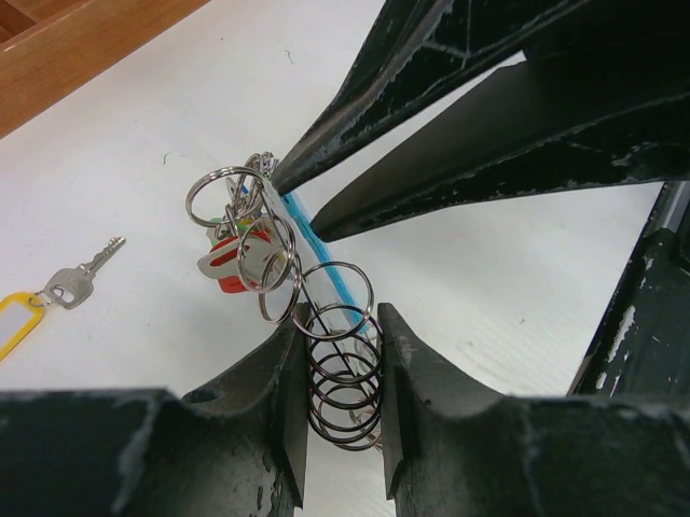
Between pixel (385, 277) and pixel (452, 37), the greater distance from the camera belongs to pixel (385, 277).
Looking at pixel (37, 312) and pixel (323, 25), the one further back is pixel (323, 25).
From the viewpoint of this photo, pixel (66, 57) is 0.289 metres away.
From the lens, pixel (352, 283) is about 0.271 metres away.
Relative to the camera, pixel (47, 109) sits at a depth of 0.300 metres.
